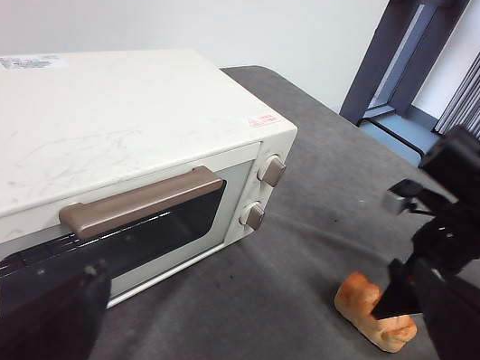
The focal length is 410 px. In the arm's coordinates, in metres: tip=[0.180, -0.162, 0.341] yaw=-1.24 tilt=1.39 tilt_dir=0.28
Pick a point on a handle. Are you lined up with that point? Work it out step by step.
Handle: pixel (139, 203)
Where the gripper would land if lowered vertically: below the picture
Offset right in the picture ≈ -0.068 m
Offset up in the picture ≈ 0.167 m
Picture right, in the arm's axes = (cos(yaw), sin(yaw)) = (cos(-1.24), sin(-1.24)) = (0.325, -0.946)
Picture up, in the arm's axes = (-sin(yaw), cos(yaw)) = (0.946, 0.325)
Move = offset right * picture right + offset up * picture up = -0.068 * (0.325, -0.946) + 0.167 * (0.946, 0.325) = (0.136, 0.119) m
New position = tip + move = (0.180, -0.162) + (0.136, 0.119) = (0.316, -0.043) m
Length of the move = sqrt(0.136^2 + 0.119^2) = 0.181 m
Lined up (within 0.02 m)? 0.181 >= 0.02, so no
